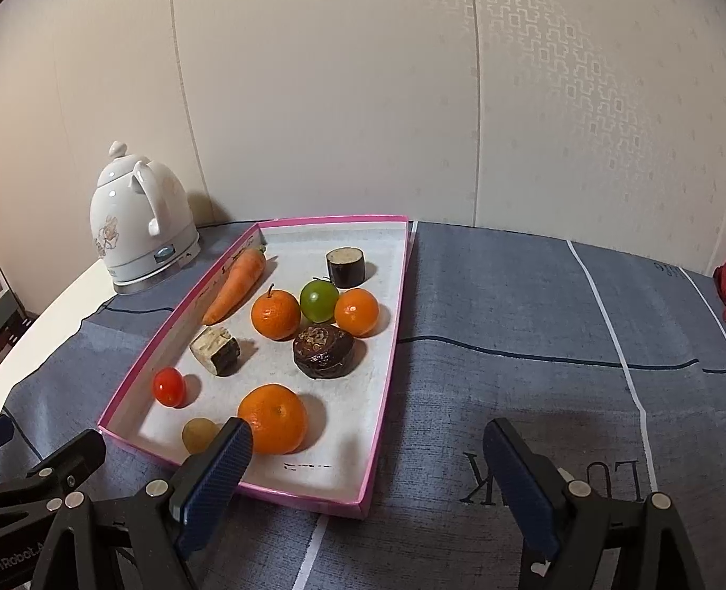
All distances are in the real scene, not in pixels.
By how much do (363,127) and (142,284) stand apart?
34.1cm

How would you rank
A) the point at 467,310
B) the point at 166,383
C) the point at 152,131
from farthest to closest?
the point at 152,131, the point at 467,310, the point at 166,383

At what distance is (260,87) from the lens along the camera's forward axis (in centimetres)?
34.2

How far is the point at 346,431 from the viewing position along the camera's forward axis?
181 mm

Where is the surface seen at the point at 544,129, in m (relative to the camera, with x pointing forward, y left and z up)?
(0.289, -0.200, 0.191)

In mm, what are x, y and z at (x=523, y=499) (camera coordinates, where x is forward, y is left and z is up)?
(67, -44, -54)

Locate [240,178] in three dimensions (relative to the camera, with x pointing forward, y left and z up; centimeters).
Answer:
(43.1, 17.9, 17.4)

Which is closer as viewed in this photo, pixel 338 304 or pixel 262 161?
pixel 338 304

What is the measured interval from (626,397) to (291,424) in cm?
23.0

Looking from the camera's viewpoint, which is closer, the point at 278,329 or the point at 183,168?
the point at 278,329

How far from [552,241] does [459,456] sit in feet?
1.007

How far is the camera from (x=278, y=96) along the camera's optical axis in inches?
13.66

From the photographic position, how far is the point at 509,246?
34.6 cm

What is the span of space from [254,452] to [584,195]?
16.66 inches

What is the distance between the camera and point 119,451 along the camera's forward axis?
0.169m

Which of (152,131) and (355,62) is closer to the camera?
(355,62)

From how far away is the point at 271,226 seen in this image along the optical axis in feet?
1.273

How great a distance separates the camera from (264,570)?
0.369 feet

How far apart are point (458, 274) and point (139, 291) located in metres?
0.392

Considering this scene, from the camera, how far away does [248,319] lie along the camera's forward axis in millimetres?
278

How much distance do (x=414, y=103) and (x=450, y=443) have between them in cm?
33.8

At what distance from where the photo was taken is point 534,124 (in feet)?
0.950

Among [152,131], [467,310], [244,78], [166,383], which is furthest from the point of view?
[152,131]
